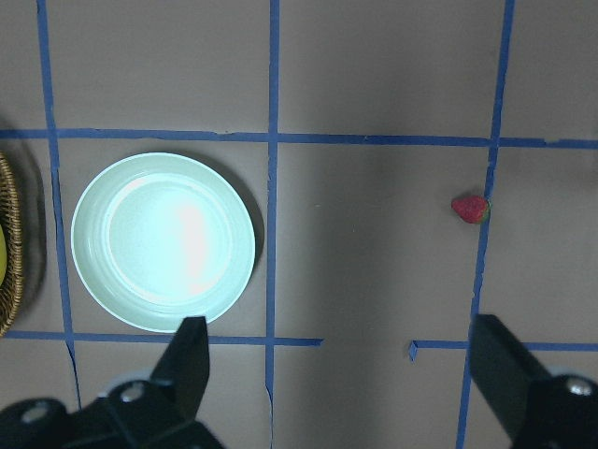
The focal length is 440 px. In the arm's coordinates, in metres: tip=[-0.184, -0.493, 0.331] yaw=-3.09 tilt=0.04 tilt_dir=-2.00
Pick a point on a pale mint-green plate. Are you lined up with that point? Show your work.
Pale mint-green plate: pixel (163, 238)
Going straight down, the gripper lands at: (318, 207)
Error right in the picture ≈ -0.174 m
Error up in the picture ≈ -0.032 m
Picture right, in the arm's axes = (cos(yaw), sin(yaw)) = (cos(-3.09), sin(-3.09)) = (-0.999, -0.052)
Picture up, in the arm's axes = (-sin(yaw), cos(yaw)) = (0.052, -0.999)
Move = error right * picture right + error up * picture up = -0.174 * (-0.999, -0.052) + (-0.032) * (0.052, -0.999) = (0.172, 0.041) m
Target = tip + move = (-0.184, -0.493) + (0.172, 0.041) = (-0.012, -0.452) m
Distance to move = sqrt(0.172^2 + 0.041^2) = 0.177 m
Lined up (within 0.02 m)? 0.177 >= 0.02, so no
